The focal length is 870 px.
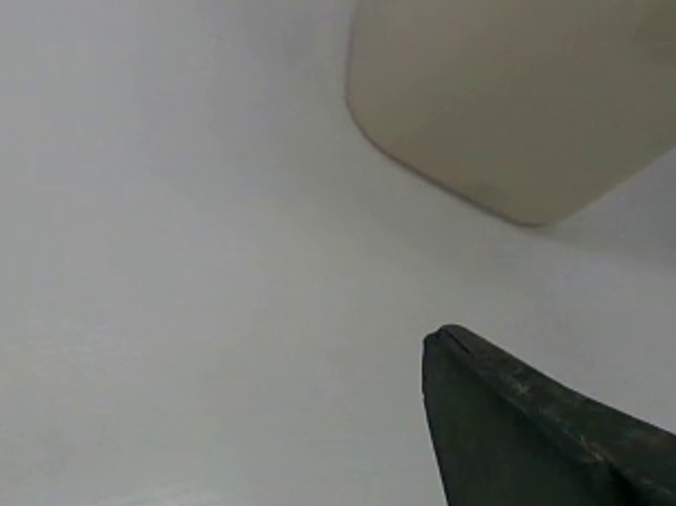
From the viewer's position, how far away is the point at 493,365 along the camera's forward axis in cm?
12.6

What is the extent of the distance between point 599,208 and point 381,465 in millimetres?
310

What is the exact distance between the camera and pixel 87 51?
0.445 m

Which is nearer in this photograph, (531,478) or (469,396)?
(531,478)

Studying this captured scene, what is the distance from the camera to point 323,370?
1.362 ft

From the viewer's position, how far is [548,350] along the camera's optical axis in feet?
1.698

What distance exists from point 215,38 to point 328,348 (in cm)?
20.4

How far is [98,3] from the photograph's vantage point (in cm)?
47.1

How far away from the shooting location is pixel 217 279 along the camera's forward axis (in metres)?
0.410

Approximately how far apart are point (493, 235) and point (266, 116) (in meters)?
0.162

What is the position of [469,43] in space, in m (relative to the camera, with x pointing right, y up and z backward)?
(0.071, 0.115, -0.489)

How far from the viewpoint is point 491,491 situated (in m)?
0.121

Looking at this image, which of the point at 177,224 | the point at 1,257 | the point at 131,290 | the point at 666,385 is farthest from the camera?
the point at 666,385

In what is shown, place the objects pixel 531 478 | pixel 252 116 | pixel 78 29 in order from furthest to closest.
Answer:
pixel 252 116
pixel 78 29
pixel 531 478

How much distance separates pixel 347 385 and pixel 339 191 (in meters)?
0.124

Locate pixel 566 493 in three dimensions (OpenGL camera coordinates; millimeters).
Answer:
(24, -26, -96)

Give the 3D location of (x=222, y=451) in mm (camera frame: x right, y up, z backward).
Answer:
(-49, -84, -361)

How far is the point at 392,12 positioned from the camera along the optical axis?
525 millimetres

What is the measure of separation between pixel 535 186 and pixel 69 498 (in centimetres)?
34.2

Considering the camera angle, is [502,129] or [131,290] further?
[502,129]

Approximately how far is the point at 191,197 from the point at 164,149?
3.1 cm

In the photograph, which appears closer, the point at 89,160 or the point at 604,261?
the point at 89,160

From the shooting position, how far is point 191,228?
16.44 inches
